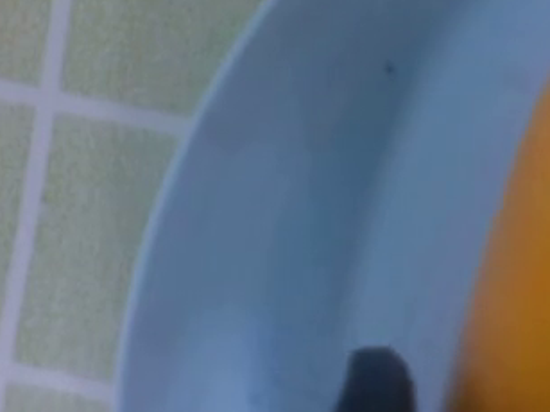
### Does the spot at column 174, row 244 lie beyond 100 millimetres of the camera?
yes

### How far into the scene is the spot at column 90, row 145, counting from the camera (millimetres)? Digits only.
189

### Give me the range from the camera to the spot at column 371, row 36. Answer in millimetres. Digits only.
172

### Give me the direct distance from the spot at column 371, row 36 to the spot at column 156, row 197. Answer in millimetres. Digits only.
46

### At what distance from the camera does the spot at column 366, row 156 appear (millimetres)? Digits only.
176

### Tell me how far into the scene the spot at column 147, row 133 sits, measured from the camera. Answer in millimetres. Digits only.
187

